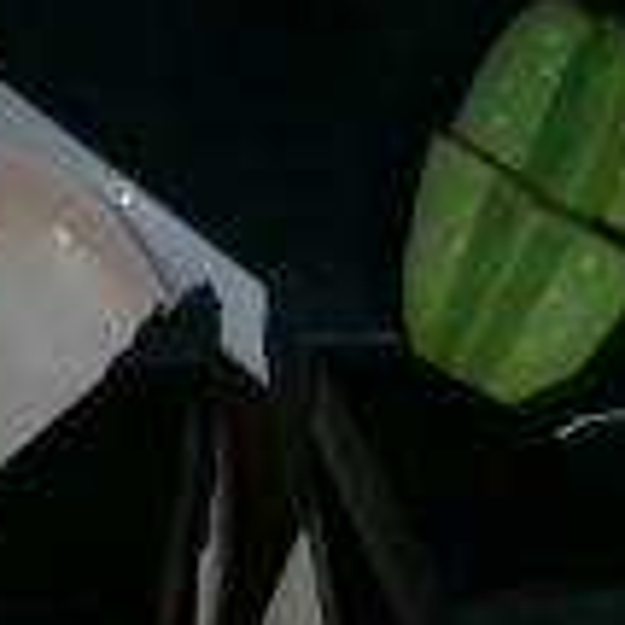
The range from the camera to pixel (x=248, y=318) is 21.9 cm.
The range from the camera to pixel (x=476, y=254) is 20.0 cm.
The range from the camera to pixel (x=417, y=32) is 23.4 cm.
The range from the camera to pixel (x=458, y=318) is 20.1 cm.
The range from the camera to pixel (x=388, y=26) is 23.5 cm.
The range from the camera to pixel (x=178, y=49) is 24.4 cm.
